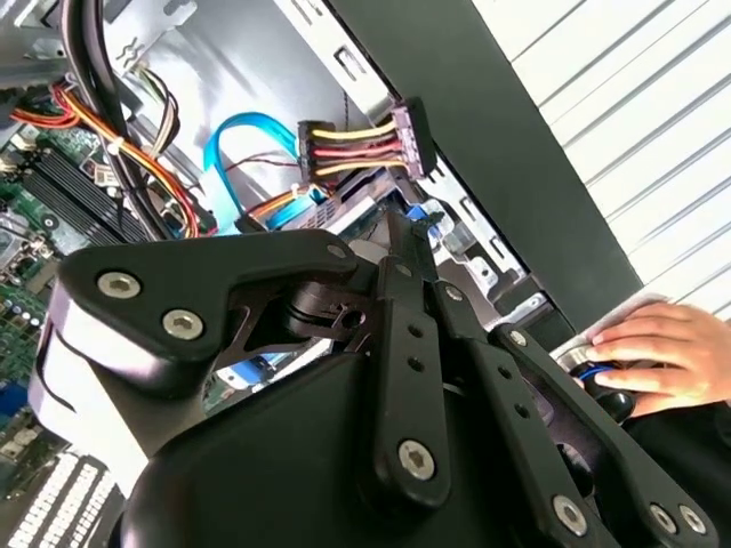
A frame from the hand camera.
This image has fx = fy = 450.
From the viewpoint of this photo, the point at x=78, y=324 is three inches away.
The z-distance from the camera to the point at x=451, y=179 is seven inches.
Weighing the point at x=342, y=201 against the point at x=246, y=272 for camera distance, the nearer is the point at x=246, y=272.
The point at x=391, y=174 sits eight inches from the camera.
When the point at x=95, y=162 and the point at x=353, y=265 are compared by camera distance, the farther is the point at x=95, y=162.
